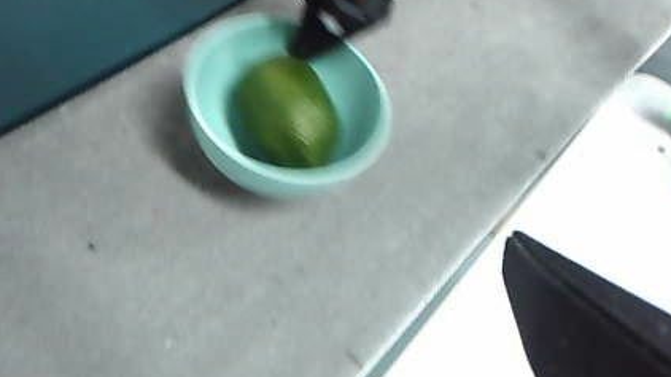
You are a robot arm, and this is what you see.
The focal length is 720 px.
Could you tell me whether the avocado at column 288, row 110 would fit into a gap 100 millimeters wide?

yep

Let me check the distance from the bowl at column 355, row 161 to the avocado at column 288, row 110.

approximately 52 millimeters

